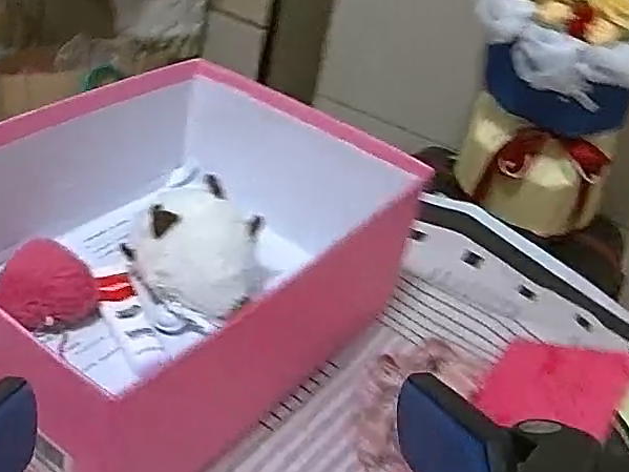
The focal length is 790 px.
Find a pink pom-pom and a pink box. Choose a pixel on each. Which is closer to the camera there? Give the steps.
Pink pom-pom: pixel (45, 285), depth ≈ 45.9 cm
Pink box: pixel (256, 327), depth ≈ 36.5 cm
Compare the depths: 36.5 < 45.9
Closer: pink box
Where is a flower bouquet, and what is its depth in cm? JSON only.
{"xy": [577, 69], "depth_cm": 76.5}
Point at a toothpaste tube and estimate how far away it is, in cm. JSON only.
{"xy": [120, 290], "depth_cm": 50.1}
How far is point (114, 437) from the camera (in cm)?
30.4
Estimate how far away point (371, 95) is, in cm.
122.5
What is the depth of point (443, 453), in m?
0.112
